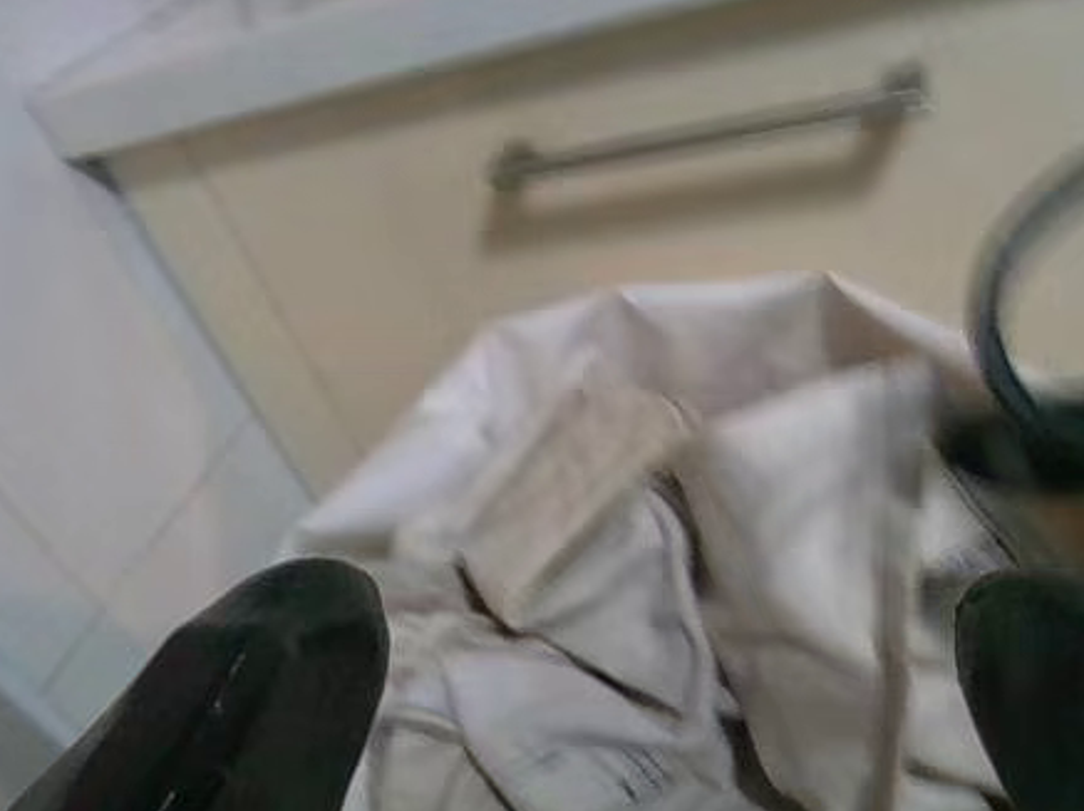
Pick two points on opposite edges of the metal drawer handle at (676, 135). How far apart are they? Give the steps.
Real size ~ 18.7 cm
Endpoints: (486, 172), (925, 87)
Size in pixels = sqrt((925 - 486)**2 + (172 - 87)**2) = 447 px
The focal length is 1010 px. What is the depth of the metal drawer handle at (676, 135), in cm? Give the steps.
Depth = focal length * real size / size in pixels = 1010 * 18.7 / 447 = 42.3 cm
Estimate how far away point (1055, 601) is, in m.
0.09
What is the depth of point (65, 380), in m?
0.51
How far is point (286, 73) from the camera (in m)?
0.45
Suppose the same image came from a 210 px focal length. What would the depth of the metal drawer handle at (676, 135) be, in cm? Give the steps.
Depth = focal length * real size / size in pixels = 210 * 18.7 / 447 = 8.8 cm
